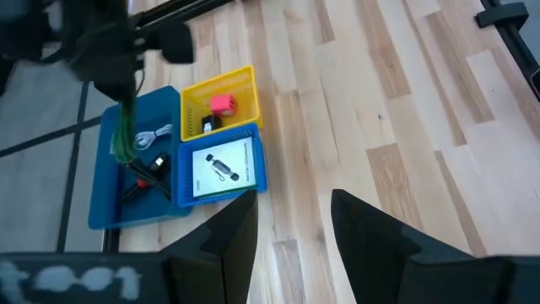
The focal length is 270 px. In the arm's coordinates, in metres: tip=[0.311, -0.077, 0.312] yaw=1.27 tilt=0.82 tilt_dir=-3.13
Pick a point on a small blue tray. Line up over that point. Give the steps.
Small blue tray: at (229, 135)
Going straight down, the gripper lands at: (351, 254)
Offset right in the image ≈ -0.177 m
Offset up in the image ≈ 0.194 m
Image right, in the arm's axes = (cos(yaw), sin(yaw)) = (cos(1.27), sin(1.27)) = (0.296, 0.955)
Image up, in the arm's axes = (-sin(yaw), cos(yaw)) = (-0.955, 0.296)
Move = offset right · image right + offset up · image up = -0.177 · (0.296, 0.955) + 0.194 · (-0.955, 0.296) = (-0.238, -0.112) m
New position = tip + move = (0.311, -0.077) + (-0.238, -0.112) = (0.073, -0.189) m
Length of the move = √((-0.238)² + (-0.112)²) = 0.263 m
Lined up before moving (within 0.02 m)? 0.263 ≥ 0.02, so no
